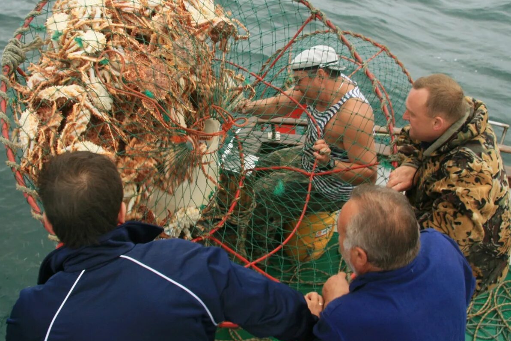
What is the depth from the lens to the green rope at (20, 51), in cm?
235.4
